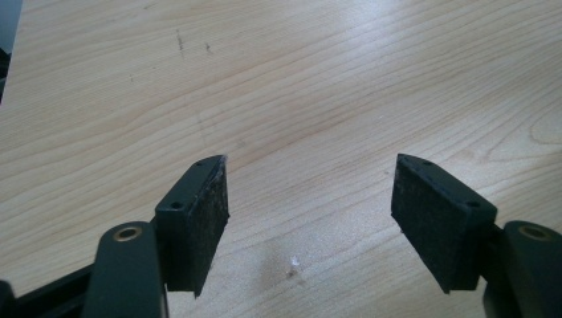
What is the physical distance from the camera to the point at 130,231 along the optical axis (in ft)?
0.224

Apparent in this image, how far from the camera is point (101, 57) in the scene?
0.244m

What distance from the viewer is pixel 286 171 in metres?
0.163

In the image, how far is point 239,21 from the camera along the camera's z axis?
24.3cm

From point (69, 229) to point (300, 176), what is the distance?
0.442ft

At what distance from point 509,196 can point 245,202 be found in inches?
5.19

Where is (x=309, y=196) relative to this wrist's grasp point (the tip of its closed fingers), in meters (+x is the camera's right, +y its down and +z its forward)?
(0.005, 0.013, 0.040)

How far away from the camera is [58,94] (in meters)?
0.227

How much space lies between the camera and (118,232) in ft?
0.221

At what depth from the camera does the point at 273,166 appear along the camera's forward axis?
16.6cm

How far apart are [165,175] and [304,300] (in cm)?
10.6

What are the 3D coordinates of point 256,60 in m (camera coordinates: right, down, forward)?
(-0.019, -0.074, 0.215)

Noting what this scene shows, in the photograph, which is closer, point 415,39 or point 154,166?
point 154,166

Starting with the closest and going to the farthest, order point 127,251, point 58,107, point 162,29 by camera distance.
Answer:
point 127,251
point 58,107
point 162,29

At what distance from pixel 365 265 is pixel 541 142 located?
0.381ft

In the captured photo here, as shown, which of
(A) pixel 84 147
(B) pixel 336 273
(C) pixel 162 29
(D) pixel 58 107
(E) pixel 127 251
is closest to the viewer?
(E) pixel 127 251

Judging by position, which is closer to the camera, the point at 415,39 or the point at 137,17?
the point at 415,39

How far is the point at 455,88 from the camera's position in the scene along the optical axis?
17.7 cm

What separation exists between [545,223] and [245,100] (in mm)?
174

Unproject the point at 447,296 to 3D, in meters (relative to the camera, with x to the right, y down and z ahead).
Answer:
(0.071, 0.059, 0.122)

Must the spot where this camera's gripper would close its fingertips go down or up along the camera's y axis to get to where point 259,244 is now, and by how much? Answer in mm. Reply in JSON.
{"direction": "down", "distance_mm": 36}

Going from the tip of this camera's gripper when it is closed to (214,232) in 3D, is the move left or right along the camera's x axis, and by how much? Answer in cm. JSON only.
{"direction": "left", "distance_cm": 3.0}

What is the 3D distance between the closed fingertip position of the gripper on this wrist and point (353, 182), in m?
0.050

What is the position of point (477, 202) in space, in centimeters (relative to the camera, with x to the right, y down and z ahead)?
(4.7, 1.0, 6.8)

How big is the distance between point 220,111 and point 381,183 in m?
0.112

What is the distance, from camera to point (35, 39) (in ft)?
0.897

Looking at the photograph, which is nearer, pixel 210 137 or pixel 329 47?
pixel 210 137
